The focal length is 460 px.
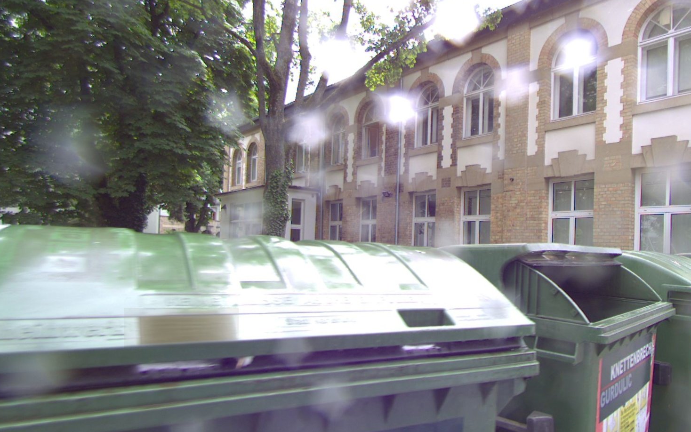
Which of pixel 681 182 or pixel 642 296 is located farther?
pixel 681 182

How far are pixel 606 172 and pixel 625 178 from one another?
44cm

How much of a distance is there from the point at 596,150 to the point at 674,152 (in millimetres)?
1645

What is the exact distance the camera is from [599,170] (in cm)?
1006

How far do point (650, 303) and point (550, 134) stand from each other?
32.5ft

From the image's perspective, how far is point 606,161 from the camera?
9.98 meters

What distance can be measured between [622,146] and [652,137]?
0.66 metres

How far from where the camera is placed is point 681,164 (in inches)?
359

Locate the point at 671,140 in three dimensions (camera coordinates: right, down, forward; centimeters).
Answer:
(699, -149, 883)

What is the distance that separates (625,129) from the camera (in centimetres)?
964

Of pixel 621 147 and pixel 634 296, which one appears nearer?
pixel 634 296

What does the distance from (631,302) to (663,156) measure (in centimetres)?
857

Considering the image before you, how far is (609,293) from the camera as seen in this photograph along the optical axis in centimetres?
247

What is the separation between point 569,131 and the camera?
10.8 metres

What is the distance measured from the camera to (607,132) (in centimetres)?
997

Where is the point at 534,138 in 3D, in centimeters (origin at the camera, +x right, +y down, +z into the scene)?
(526, -192, 1149)

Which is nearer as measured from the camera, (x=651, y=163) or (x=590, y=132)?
(x=651, y=163)

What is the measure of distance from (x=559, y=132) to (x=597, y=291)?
9744 millimetres

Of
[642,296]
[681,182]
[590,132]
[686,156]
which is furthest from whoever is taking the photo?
[590,132]

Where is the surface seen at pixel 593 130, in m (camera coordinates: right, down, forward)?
(6.14, -1.93, 10.27)

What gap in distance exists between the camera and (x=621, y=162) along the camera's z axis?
9.68 meters

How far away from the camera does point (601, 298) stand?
2486 mm

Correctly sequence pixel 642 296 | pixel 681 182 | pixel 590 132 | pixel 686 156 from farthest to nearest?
pixel 590 132 > pixel 681 182 > pixel 686 156 > pixel 642 296
